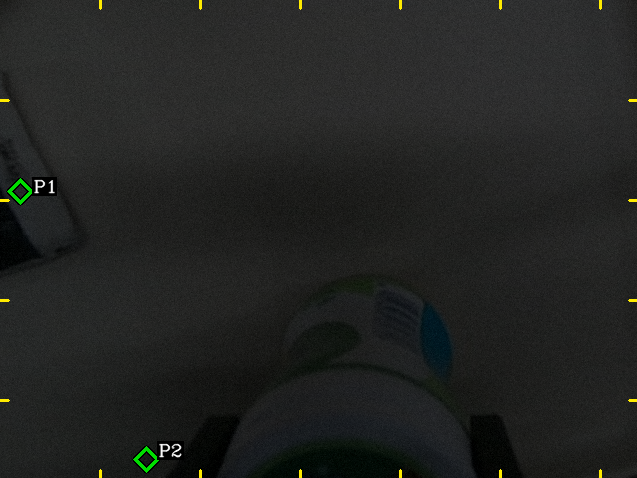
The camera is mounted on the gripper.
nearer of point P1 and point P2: Point P1
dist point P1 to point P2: 9.8 centimeters
